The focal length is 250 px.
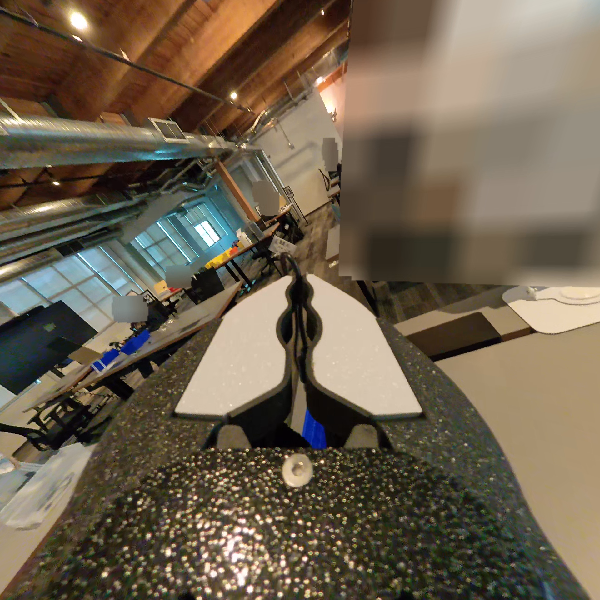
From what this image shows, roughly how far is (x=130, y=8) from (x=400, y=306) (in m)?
3.844

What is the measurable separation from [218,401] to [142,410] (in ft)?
0.062

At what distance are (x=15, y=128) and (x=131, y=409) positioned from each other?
3.217 metres

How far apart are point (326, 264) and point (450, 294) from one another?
214.7 cm

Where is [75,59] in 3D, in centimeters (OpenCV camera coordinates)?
(-239.6, -256.6, 268.3)

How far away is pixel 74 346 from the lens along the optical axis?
9.073 feet

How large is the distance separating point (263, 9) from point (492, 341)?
4.718 meters

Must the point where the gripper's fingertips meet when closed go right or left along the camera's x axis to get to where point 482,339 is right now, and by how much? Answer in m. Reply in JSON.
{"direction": "right", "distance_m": 0.403}

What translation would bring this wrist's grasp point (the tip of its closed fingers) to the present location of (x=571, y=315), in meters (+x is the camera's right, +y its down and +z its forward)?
(0.528, 0.040, 0.346)

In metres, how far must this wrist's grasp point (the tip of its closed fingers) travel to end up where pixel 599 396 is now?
0.530

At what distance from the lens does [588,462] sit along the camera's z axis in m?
0.333

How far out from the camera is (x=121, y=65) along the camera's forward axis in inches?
106.47

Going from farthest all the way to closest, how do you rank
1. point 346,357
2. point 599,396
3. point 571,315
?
point 571,315 > point 599,396 > point 346,357

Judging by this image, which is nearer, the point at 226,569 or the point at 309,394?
the point at 226,569

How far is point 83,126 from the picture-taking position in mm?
2566

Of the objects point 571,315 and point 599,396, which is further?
point 571,315

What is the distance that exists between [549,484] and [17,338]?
6.556m

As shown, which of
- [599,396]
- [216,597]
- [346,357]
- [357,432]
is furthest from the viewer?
[599,396]

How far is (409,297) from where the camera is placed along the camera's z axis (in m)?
2.139

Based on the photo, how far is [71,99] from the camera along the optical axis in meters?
2.917

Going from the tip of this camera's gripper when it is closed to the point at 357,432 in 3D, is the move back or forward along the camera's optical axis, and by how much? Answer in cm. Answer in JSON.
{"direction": "back", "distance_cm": 8.3}

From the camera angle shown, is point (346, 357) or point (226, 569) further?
point (346, 357)

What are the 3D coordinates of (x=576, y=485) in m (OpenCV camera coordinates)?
(0.354, 0.238, 0.323)

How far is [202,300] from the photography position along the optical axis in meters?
3.861

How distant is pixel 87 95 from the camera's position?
2881 mm

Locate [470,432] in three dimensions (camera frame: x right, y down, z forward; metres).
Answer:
(0.041, 0.032, 0.061)

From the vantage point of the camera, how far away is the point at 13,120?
1.985m
